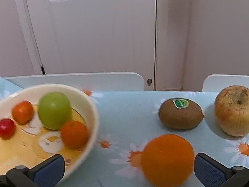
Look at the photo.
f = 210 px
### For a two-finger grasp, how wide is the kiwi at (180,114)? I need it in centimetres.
4.5 centimeters

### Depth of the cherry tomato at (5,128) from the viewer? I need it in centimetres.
27.3 centimeters

